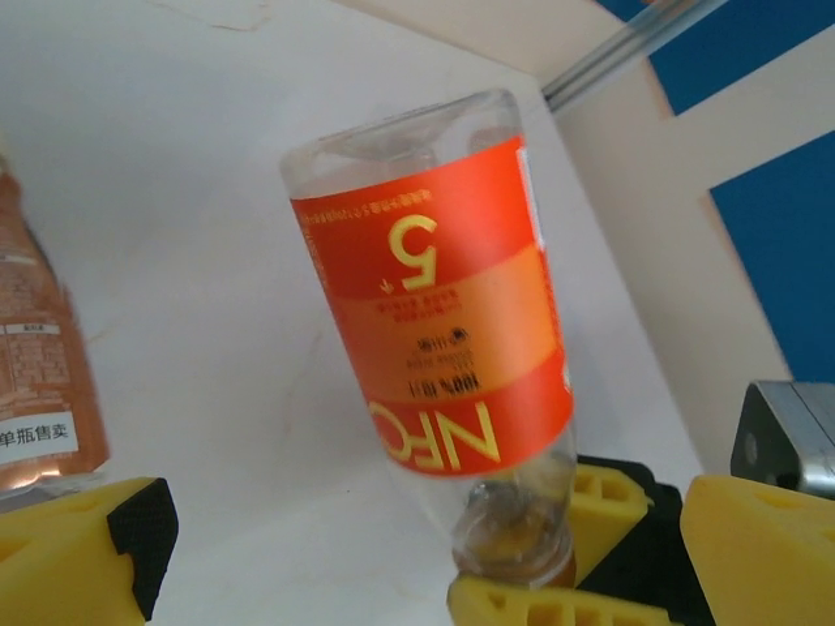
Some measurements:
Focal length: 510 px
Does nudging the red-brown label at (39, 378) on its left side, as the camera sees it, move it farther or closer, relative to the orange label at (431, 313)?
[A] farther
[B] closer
B
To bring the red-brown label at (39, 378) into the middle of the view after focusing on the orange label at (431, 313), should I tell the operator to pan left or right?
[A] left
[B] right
A
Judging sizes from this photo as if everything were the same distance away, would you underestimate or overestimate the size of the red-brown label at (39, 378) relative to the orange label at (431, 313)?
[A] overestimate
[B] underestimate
B
